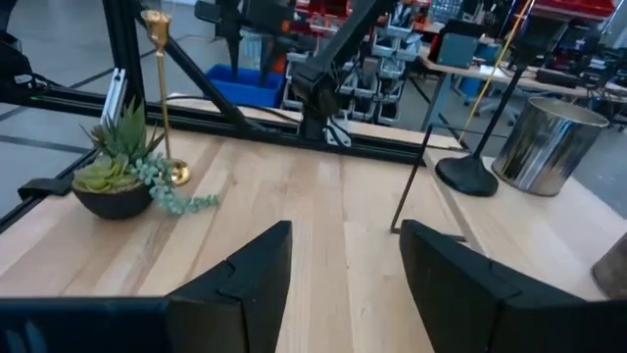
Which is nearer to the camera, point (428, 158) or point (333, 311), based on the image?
point (333, 311)

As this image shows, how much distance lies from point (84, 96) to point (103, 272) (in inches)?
19.69

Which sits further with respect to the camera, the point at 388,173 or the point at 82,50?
the point at 82,50

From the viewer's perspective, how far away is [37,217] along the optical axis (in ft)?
1.342

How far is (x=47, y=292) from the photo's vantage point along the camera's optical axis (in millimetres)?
328

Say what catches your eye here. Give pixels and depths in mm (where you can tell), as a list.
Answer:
- gold holder [163,93]
- plant [112,172]: 388 mm

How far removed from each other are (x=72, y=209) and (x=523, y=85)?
249.2cm

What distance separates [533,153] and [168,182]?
18.06 inches

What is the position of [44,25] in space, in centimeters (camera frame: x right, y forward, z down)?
(-310.3, 361.3, -177.5)

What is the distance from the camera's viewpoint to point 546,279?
24.6 centimetres

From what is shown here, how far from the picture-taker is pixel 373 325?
35.5 centimetres

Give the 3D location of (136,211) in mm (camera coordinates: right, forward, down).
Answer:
(-242, 429, 41)

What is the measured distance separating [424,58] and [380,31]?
1.174 ft

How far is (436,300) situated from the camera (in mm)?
81

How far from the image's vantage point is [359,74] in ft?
7.748

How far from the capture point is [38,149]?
549 millimetres

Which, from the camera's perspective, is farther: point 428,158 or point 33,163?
point 33,163

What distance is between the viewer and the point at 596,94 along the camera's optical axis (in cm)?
215.0
